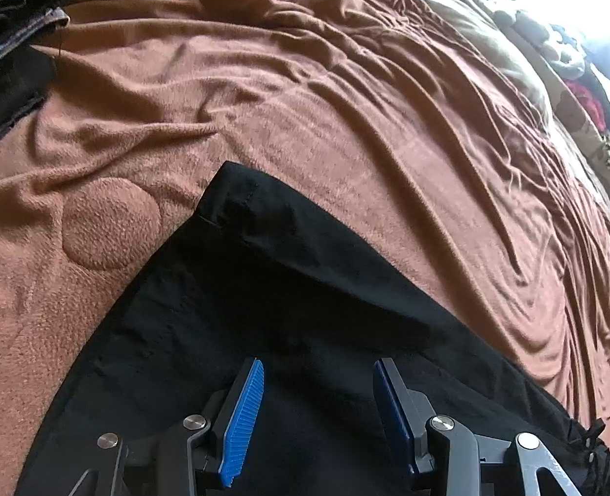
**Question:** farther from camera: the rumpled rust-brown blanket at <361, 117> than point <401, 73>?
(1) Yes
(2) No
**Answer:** 2

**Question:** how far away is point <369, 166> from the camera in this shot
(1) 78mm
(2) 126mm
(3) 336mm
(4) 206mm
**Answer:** 4

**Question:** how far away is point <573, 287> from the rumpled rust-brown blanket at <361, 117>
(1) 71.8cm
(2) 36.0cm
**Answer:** 2

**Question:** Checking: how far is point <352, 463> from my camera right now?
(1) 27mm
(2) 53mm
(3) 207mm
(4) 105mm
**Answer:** 4

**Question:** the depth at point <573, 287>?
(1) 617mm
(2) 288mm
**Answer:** 2

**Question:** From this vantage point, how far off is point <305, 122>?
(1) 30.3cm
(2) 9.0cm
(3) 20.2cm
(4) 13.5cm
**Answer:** 3

